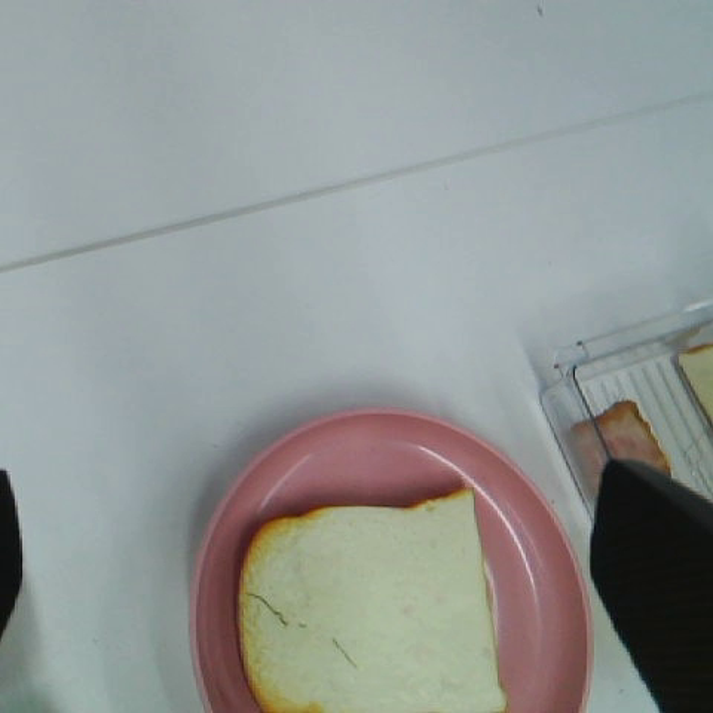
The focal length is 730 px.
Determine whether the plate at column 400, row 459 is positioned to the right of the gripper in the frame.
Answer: yes
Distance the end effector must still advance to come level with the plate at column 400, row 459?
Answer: ~10.2 in
